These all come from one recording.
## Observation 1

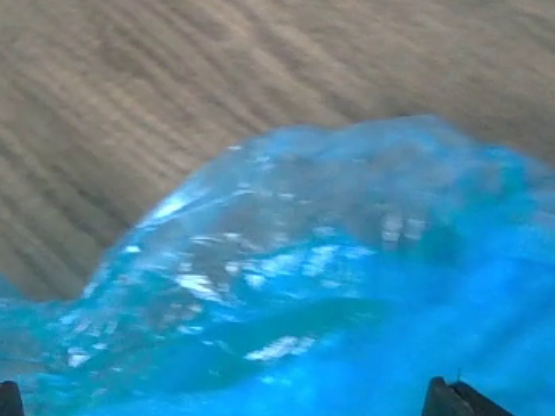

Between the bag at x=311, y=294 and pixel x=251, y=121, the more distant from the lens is pixel x=251, y=121.
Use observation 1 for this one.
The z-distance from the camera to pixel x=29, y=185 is 8.9 inches.
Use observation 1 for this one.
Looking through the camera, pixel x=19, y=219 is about 8.8 inches away.
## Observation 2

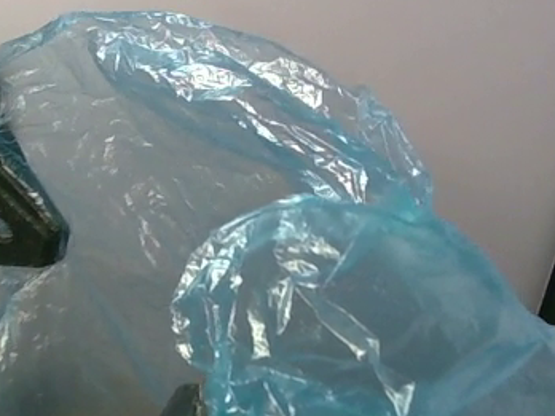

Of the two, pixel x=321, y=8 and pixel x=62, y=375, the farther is pixel x=321, y=8.
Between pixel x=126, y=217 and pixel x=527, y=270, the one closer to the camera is pixel x=126, y=217.
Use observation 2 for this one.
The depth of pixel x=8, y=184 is 8.1 inches.
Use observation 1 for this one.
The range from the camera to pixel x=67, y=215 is 8.7 inches.
